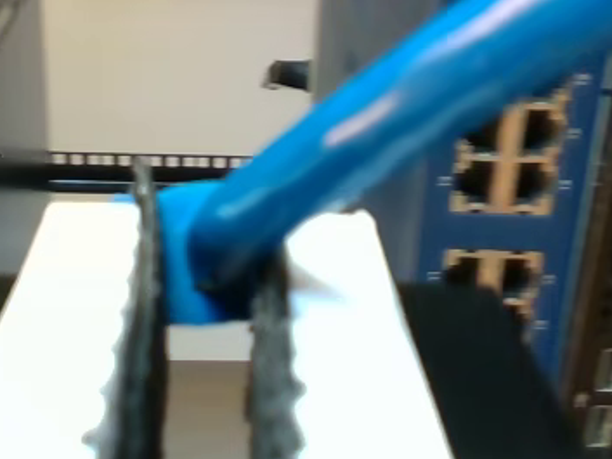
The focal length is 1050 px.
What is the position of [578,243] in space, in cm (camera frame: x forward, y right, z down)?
(29.2, 7.3, 0.4)

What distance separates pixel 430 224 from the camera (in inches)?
11.48

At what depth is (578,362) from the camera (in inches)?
12.08

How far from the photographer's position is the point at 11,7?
51.1 centimetres

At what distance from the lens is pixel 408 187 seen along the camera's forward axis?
302 mm

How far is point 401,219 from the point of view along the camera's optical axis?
30.9cm

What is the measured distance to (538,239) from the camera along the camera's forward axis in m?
0.293

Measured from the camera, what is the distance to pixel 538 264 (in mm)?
296

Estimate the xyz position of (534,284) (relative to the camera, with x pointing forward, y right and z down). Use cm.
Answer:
(29.9, 6.3, 1.5)

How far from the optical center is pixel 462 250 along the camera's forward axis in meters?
0.295

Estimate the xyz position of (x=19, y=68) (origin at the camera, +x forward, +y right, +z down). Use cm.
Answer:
(53.5, -14.6, -8.3)

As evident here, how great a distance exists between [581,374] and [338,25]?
0.181 m

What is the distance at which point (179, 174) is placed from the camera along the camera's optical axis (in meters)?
1.030
